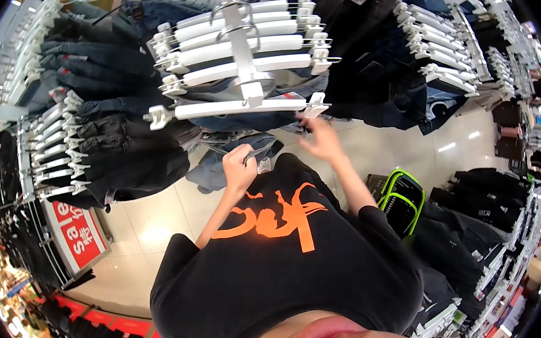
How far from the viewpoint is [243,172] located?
0.374 meters

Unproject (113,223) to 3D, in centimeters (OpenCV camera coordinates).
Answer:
(-165.2, 58.0, 154.4)

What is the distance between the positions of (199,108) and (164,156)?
45.7 centimetres

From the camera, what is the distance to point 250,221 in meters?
0.305

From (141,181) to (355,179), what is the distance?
566 mm

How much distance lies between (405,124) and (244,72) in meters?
0.719

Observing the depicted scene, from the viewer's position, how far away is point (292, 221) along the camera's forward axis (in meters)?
0.302

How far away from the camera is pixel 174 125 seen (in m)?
0.765

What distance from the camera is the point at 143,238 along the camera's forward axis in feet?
5.483

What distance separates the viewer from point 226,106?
0.919ft

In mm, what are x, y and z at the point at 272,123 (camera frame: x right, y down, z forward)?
(6, -134, 575)

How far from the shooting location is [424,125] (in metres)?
0.490

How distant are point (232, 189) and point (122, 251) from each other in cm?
235.7

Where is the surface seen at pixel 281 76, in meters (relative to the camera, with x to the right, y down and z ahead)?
(0.024, -0.192, 0.382)

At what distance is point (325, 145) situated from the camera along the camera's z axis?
417 mm

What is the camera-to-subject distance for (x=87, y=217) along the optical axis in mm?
1203
